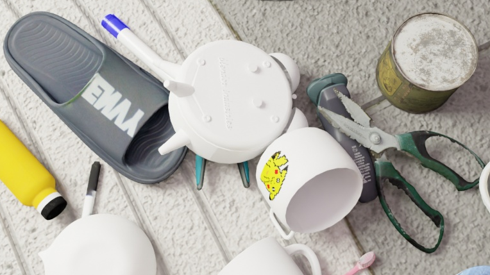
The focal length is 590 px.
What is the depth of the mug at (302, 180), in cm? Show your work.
Edge pixels: (257, 181), (363, 181)
True size across the line of sight ~ 10.8 cm
Size in the image = 363 - 257 = 106 px
Distance from the camera = focal length * true size / size in the image = 590 * 10.8 / 106 = 60.1 cm
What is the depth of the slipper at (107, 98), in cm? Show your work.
Edge pixels: (23, 16), (177, 170)
True size across the line of sight ~ 23.9 cm
Size in the image = sqrt((177 - 23)**2 + (170 - 16)**2) = 218 px
Distance from the camera = focal length * true size / size in the image = 590 * 23.9 / 218 = 64.7 cm
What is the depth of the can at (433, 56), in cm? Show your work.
Edge pixels: (464, 25), (388, 101)
True size across the line of sight ~ 11.7 cm
Size in the image = sqrt((464 - 388)**2 + (101 - 25)**2) = 107 px
Distance from the camera = focal length * true size / size in the image = 590 * 11.7 / 107 = 64.5 cm
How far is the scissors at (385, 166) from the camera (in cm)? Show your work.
Edge pixels: (319, 104), (458, 190)
True size across the line of sight ~ 17.1 cm
Size in the image = sqrt((458 - 319)**2 + (190 - 104)**2) = 163 px
Distance from the camera = focal length * true size / size in the image = 590 * 17.1 / 163 = 61.9 cm
